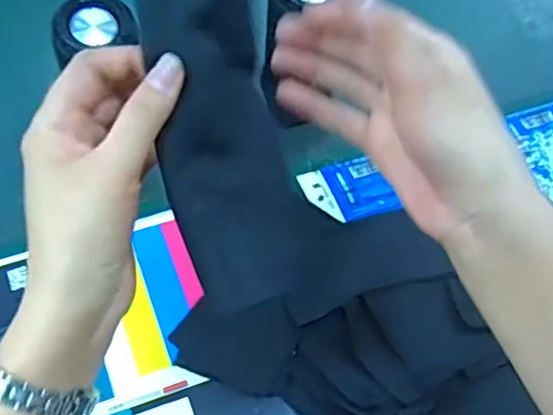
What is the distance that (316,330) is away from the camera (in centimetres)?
45.6

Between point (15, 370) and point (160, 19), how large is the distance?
17.4 centimetres

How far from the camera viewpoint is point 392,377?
42.7 cm

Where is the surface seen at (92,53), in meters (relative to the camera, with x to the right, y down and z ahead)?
(-0.089, -0.071, 0.306)

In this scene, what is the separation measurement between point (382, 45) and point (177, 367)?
11.04 inches

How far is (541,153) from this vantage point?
0.596 m

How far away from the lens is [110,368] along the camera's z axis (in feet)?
1.502

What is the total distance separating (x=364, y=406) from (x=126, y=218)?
0.229 m

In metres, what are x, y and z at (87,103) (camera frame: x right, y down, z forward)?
(-0.092, -0.048, 0.305)

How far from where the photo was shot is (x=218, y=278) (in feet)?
0.986

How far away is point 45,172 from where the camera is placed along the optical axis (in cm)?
27.4

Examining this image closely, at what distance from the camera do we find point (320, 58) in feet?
1.238

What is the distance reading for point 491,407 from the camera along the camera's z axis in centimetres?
42.7

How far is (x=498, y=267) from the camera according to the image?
30.4cm

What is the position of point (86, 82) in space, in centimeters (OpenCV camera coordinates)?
(-9.2, -5.8, 30.4)
